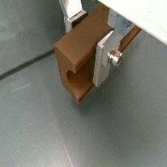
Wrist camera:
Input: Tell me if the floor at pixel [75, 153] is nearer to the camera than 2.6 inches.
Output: No
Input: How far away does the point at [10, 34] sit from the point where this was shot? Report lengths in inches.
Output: 7.9 inches, roughly.
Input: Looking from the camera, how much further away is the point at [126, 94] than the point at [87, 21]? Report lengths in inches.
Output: That's about 2.1 inches.
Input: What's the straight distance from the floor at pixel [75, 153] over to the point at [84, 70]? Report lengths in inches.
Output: My estimate is 3.0 inches.
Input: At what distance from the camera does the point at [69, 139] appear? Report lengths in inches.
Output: 6.5 inches or so.
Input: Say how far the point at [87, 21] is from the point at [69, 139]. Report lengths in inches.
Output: Just about 4.2 inches.
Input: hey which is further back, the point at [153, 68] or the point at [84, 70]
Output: It's the point at [153, 68].
